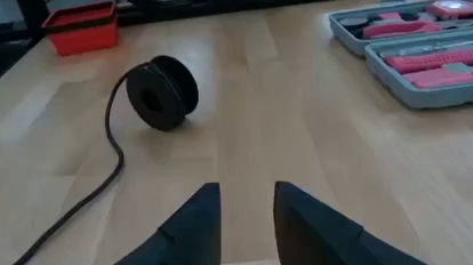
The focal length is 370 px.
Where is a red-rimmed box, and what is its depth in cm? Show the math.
Position in the image: (81, 29)
Edges: (46, 36), (116, 22)
Span in pixels = sqrt((116 - 46)**2 + (36 - 22)**2) = 71 px
Actual span ~ 11.2 cm
Depth = focal length * actual span / span in pixels = 370 * 11.2 / 71 = 58.4 cm
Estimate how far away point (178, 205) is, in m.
0.29
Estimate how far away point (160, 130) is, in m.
0.38
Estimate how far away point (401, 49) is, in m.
0.43
